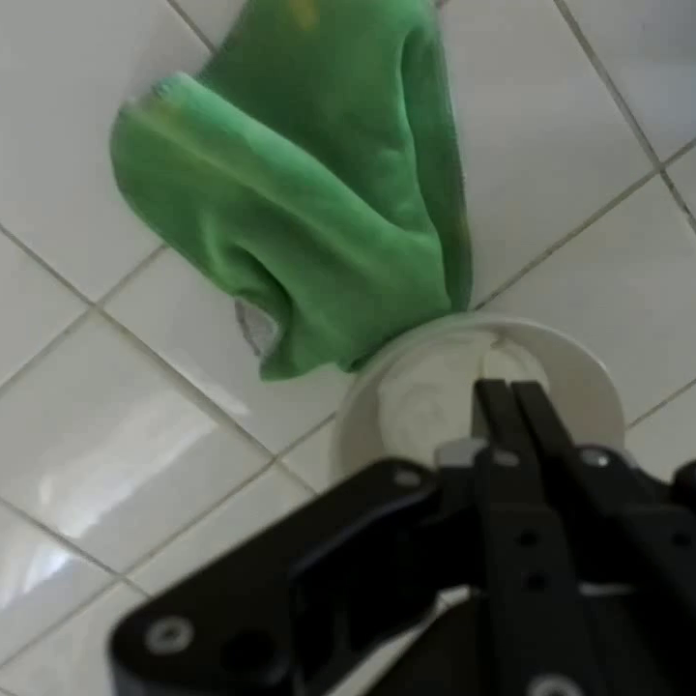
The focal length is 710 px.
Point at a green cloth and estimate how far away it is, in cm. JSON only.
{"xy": [285, 156], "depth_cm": 25.3}
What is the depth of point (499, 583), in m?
0.088
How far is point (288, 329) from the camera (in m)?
0.303
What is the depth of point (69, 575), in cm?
37.7
